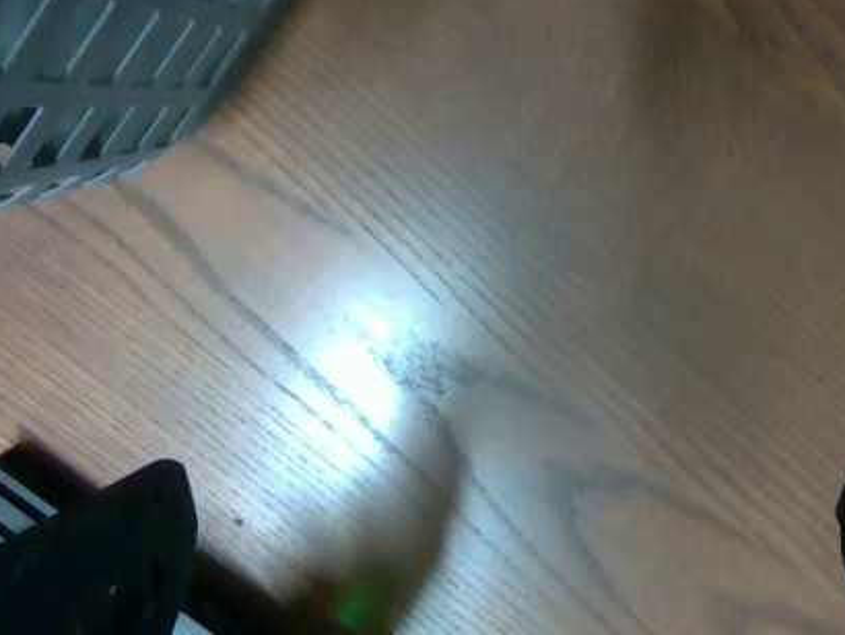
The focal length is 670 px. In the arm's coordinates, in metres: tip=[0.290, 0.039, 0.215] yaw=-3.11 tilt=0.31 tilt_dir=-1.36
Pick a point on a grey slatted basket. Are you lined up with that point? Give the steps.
Grey slatted basket: at (62, 15)
Going straight down, the gripper lands at: (533, 264)
Offset right in the picture ≈ -0.116 m
Offset up in the picture ≈ 0.083 m
Picture right, in the arm's axes = (cos(yaw), sin(yaw)) = (cos(-3.11), sin(-3.11)) = (-1.000, -0.032)
Picture up, in the arm's axes = (-sin(yaw), cos(yaw)) = (0.032, -1.000)
Move = offset right · picture right + offset up · picture up = -0.116 · (-1.000, -0.032) + 0.083 · (0.032, -1.000) = (0.119, -0.079) m
Goal = tip + move = (0.290, 0.039) + (0.119, -0.079) = (0.409, -0.040) m
Length of the move = √(0.119² + (-0.079)²) = 0.143 m
Lined up (within 0.02 m)? 0.143 ≥ 0.02, so no
